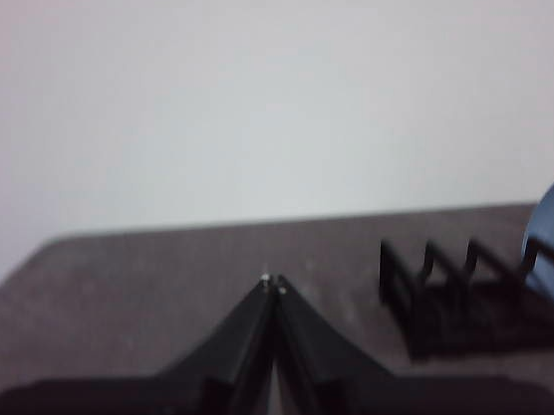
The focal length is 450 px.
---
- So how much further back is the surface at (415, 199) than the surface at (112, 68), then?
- 4.4 inches
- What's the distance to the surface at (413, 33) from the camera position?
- 29.5 inches
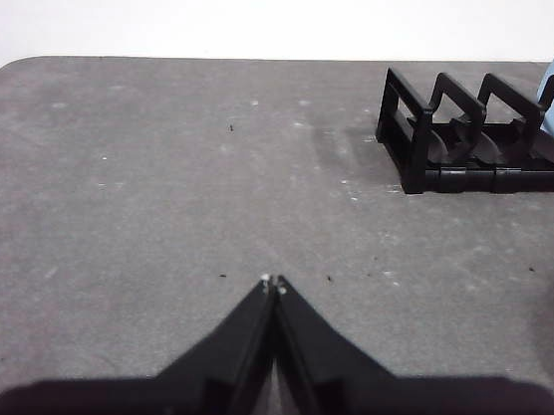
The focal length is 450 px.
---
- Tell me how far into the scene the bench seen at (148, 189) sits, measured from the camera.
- 15.7 inches
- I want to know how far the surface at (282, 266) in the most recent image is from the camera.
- 12.6 inches
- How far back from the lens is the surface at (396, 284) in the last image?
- 12.2 inches
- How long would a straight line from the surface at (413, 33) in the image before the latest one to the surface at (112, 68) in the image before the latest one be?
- 19.7 inches
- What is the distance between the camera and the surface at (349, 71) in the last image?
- 27.5 inches
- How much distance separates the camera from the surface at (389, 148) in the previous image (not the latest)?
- 32.0 inches
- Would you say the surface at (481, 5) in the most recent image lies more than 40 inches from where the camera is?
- no
